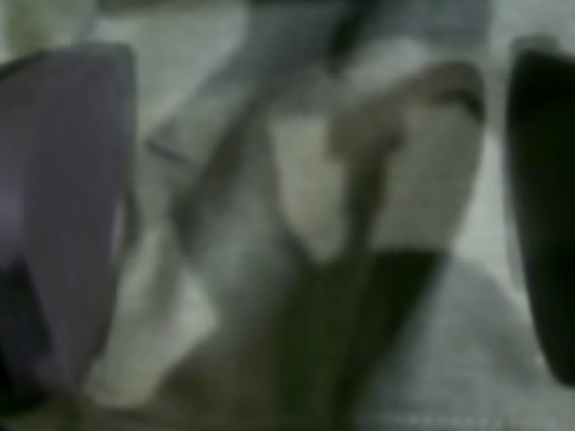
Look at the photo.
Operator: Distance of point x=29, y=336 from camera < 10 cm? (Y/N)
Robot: Y
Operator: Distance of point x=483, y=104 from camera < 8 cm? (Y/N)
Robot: N
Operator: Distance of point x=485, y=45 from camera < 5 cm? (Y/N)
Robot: N
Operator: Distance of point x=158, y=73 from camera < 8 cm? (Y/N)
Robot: N
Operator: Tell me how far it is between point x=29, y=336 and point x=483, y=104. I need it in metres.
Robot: 0.068
